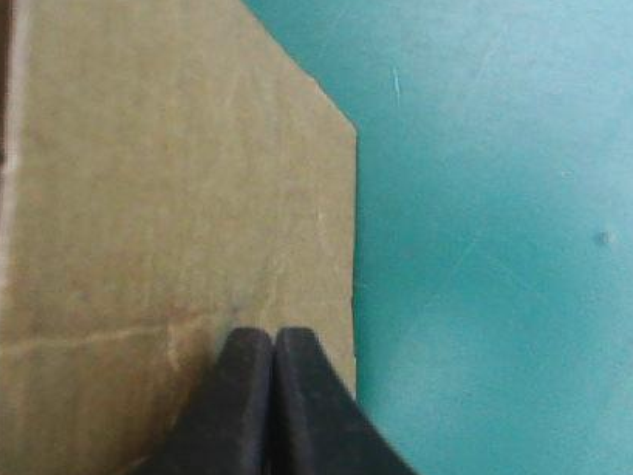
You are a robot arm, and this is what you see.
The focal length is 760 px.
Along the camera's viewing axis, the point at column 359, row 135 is 24.9 cm out.
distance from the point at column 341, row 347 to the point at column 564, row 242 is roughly 7.4 cm
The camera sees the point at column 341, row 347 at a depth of 23.3 cm.
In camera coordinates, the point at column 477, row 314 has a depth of 24.6 cm.
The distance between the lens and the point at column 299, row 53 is 25.1 cm.
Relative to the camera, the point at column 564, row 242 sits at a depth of 23.8 cm.
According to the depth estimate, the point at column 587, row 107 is 23.3 cm from the camera.
